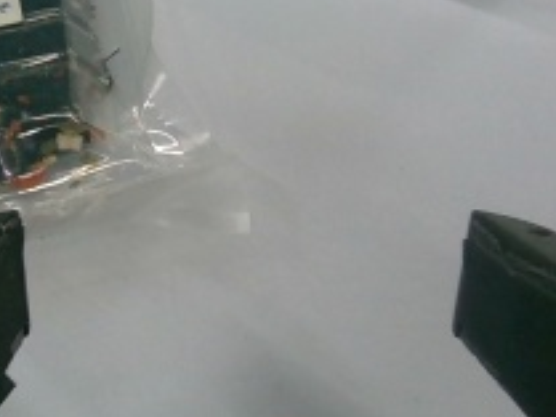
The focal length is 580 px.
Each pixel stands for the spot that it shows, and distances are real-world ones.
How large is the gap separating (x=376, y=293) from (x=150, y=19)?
0.141 meters

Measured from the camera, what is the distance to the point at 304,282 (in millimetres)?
167

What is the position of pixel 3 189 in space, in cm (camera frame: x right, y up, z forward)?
(-8.5, 0.6, 16.9)

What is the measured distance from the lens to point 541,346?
83 mm

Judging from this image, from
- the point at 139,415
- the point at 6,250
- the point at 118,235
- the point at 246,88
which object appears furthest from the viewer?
the point at 246,88

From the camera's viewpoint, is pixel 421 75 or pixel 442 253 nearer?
pixel 442 253

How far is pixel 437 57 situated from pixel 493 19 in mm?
31

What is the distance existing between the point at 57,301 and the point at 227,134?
0.258 ft

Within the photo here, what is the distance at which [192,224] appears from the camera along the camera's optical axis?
17.6cm

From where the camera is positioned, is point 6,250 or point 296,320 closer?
point 6,250

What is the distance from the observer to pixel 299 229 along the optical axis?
0.177m

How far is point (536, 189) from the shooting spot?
189 mm

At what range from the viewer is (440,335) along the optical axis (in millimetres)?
161

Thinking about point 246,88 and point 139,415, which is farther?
point 246,88

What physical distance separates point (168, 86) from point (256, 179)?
0.052 meters

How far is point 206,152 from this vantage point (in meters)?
0.192

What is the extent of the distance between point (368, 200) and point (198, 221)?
0.173 ft

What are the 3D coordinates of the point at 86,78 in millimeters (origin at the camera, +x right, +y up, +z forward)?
(-65, 44, 190)

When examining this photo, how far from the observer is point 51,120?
0.561 ft

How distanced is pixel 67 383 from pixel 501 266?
0.111m

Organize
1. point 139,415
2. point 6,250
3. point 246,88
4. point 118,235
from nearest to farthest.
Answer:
point 6,250 → point 139,415 → point 118,235 → point 246,88

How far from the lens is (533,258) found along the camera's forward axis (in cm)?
8.6

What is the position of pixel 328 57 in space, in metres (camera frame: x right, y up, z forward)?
(0.018, 0.056, 0.219)
